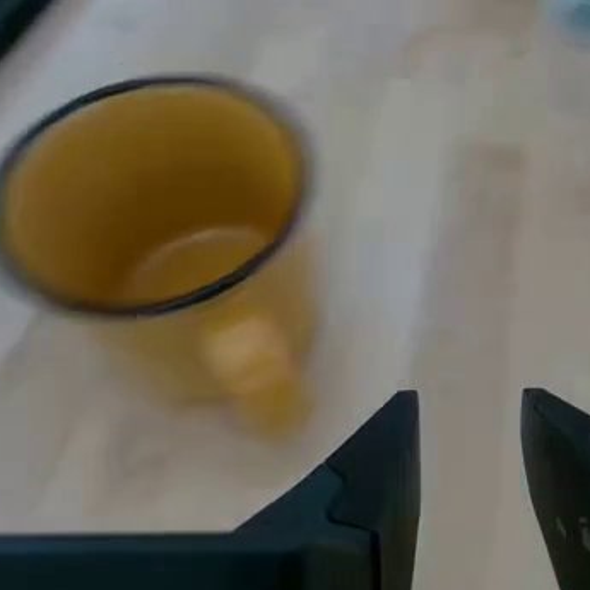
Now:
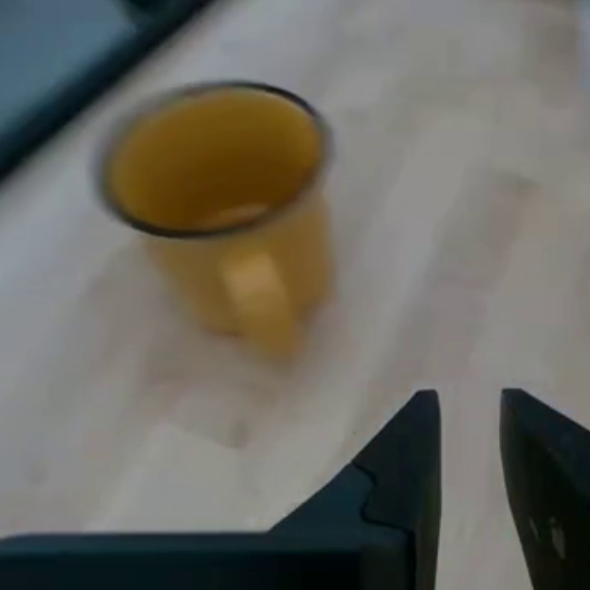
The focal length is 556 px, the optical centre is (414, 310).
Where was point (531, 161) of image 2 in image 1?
[511, 129]
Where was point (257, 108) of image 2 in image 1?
[192, 111]
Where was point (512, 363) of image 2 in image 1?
[549, 378]
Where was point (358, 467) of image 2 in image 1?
on the gripper
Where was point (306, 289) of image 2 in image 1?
[295, 333]
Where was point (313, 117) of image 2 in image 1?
[272, 119]
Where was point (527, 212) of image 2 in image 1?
[522, 191]
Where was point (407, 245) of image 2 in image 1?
[396, 251]
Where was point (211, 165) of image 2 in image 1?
[139, 191]
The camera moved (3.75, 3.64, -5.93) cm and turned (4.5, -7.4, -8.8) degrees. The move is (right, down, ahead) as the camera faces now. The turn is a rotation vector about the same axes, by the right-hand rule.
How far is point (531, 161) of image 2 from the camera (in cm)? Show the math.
In image 1: (511, 129)
Lens distortion: small
Corrected for the turn = (511, 129) rotated by (-4.5, 7.4, 8.8) degrees = (608, 193)
Disparity in x = 608 - 531 = 77 px
Pixels from centre = 608 - 414 = 194 px
Depth = (focal length · move right - pixels from centre · move ahead) / disparity = (556 · 3.75 - 194 · (-5.93)) / 77 = (2085 - (-1150.42)) / 77 = 3235.42 / 77 = 42.0 cm
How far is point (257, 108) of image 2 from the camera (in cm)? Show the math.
In image 1: (192, 111)
Lens distortion: small
Corrected for the turn = (192, 111) rotated by (-4.5, 7.4, 8.8) degrees = (303, 141)
Disparity in x = 303 - 257 = 46 px
Pixels from centre = 303 - 414 = -111 px
Depth = (focal length · move right - pixels from centre · move ahead) / disparity = (556 · 3.75 - (-111) · (-5.93)) / 46 = (2085 - 658.23) / 46 = 1426.77 / 46 = 31.0 cm
